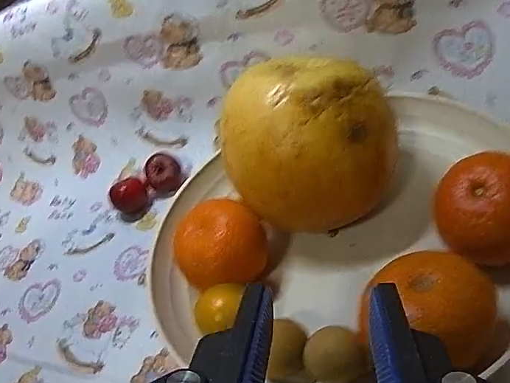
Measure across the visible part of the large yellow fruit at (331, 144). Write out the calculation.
True size ≈ 7.9 cm
Edges: (221, 144), (397, 144)
Size in pixels = 397 − 221 = 176 px
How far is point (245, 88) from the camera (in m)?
0.200
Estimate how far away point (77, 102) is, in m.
0.304
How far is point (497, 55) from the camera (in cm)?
23.6
